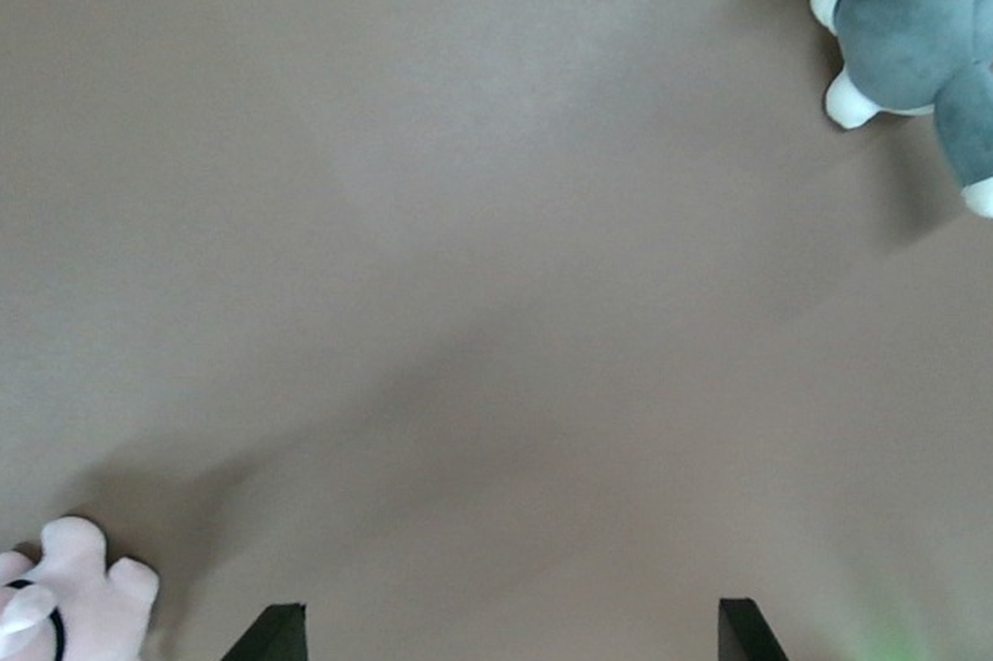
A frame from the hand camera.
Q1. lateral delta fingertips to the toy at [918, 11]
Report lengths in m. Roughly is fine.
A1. 0.23 meters right

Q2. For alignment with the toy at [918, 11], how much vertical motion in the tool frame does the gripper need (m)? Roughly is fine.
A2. 0.24 meters up

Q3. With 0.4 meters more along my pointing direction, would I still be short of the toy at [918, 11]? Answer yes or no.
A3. no

